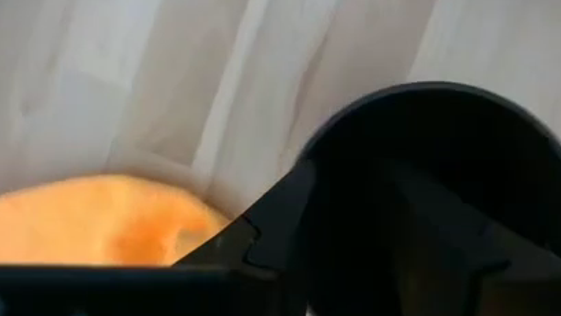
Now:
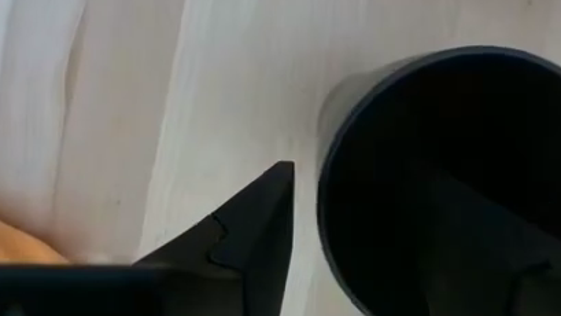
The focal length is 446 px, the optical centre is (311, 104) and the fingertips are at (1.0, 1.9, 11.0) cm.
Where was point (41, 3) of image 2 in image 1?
[290, 18]
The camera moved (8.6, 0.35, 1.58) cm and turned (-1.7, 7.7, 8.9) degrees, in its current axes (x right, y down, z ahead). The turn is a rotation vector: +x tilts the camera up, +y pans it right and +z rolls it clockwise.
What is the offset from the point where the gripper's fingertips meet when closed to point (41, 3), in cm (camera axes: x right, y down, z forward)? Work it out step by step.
Match in image 1: (290, 18)
Lens distortion: small
With the camera's turn undone = (290, 18) rotated by (1.7, -7.7, -8.9) degrees = (215, 12)
Parallax in x = 215 - 41 = 174 px
Pixels from centre = 215 - 311 = -96 px
Depth = (focal length · move right - pixels from centre · move ahead) / parallax = (446 · 8.6 - (-96) · 1.58) / 174 = (3835.6 - (-151.68)) / 174 = 3987.28 / 174 = 22.9 cm
Right of the camera = (x - centre x) · depth / focal length = (41 - 311) · 22.9 / 446 = -13.9 cm
Down from the camera = (y - centre y) · depth / focal length = (3 - 104) · 22.9 / 446 = -5.2 cm
From the fingertips = (right, down, depth) - fingertips = (-13.9, -5.2, 22.9) - (1.0, 1.9, 11.0) = (-14.9, -7.1, 11.9) cm
Between the fingers? no
